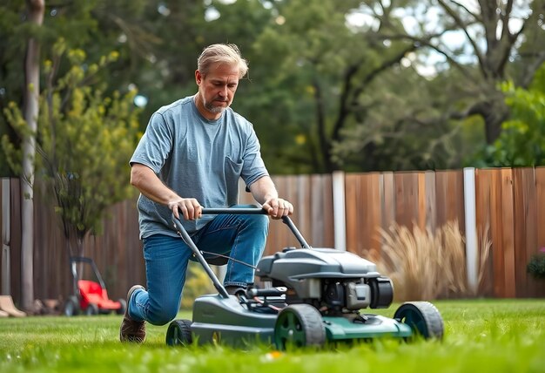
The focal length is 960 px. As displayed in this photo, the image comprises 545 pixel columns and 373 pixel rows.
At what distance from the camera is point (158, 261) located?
508 centimetres

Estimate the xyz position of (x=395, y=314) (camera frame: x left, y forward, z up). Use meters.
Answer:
(-0.57, 4.47, -0.59)

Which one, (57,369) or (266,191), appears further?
(266,191)

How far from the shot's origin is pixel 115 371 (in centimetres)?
332

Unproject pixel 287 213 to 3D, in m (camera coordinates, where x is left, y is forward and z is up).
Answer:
(-0.08, 4.75, -0.14)

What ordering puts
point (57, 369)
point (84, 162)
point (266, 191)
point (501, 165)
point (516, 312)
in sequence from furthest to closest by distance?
point (501, 165) → point (84, 162) → point (516, 312) → point (266, 191) → point (57, 369)

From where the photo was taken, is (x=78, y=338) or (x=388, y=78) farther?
(x=388, y=78)

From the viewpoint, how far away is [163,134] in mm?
5035

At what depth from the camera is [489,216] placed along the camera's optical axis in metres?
11.9

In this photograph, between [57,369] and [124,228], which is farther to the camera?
[124,228]

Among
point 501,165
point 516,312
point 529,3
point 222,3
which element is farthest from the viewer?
point 222,3

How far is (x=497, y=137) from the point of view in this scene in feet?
71.1

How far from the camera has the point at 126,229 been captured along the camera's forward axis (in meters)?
12.8

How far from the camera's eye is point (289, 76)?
25.4 meters

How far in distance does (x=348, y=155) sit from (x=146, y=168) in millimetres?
23050

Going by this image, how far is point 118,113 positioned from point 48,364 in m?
9.04

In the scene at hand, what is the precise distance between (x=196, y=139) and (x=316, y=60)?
68.5 ft

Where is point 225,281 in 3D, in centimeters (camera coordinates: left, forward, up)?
(25, 506, -50)

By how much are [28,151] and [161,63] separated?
11.7 meters

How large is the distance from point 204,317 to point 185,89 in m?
18.7

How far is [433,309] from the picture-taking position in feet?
14.1

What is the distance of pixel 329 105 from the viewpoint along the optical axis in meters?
27.3

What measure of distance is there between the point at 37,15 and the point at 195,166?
29.0ft
